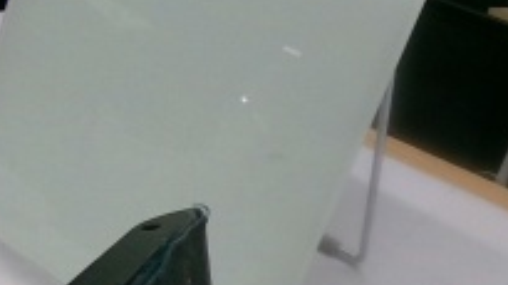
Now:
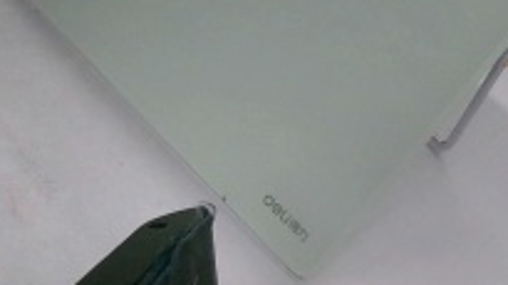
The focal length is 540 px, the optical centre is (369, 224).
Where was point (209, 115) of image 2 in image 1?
out of view
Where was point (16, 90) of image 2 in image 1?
out of view
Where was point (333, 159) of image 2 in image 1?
out of view
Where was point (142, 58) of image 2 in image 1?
[88, 262]
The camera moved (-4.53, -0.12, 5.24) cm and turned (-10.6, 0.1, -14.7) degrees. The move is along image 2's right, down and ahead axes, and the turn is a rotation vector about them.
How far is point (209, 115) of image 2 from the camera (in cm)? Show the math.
In image 1: out of view, so can't triangulate
Depth by eye ≈ 20.0 cm
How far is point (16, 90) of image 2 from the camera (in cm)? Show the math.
In image 1: out of view, so can't triangulate
Depth by eye ≈ 19.2 cm
